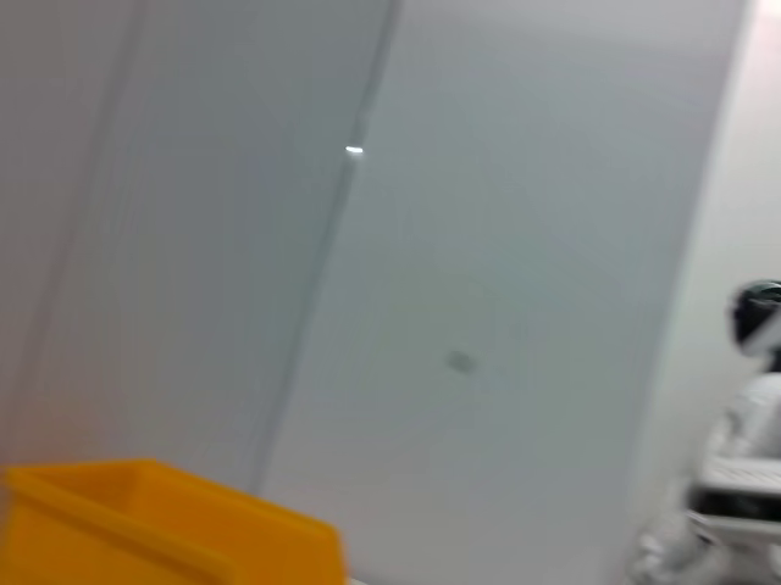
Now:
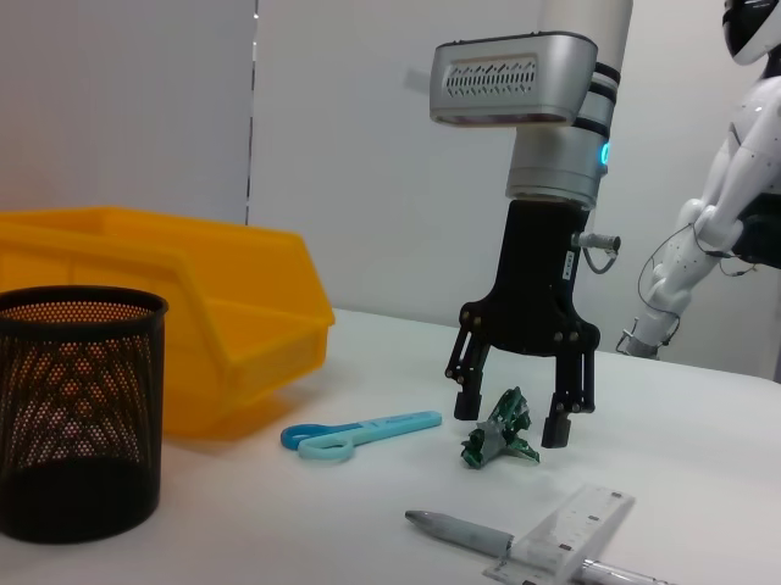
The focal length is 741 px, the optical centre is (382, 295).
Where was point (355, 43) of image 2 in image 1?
[436, 327]
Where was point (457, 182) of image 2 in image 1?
[517, 480]
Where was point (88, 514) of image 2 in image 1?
out of view
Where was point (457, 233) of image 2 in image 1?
[510, 533]
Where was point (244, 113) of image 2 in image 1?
[316, 371]
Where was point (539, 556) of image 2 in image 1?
out of view
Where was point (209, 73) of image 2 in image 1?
[296, 335]
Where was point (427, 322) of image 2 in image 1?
out of view
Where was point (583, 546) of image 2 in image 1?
out of view
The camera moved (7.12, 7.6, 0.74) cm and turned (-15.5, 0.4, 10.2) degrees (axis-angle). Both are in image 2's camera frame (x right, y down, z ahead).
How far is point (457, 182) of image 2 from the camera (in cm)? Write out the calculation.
Same point in image 1: (517, 480)
Lens distortion: small
Without the rotation = (517, 480) rotated by (15.5, -0.4, -10.2) degrees = (521, 251)
Shift in y = 251 − 182 = 69 px
Pixels from centre = 251 − 295 = -44 px
Depth = (focal length × move down − pixels from centre × move ahead) ÷ shift = (741 × 7.6 − (-44) × 0.74) ÷ 69 = (5631.6 − (-32.56)) ÷ 69 = 5664.16 ÷ 69 = 82.1 cm
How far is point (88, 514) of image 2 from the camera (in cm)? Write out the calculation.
Same point in image 1: out of view, so can't triangulate
Depth ≈ 34.4 cm
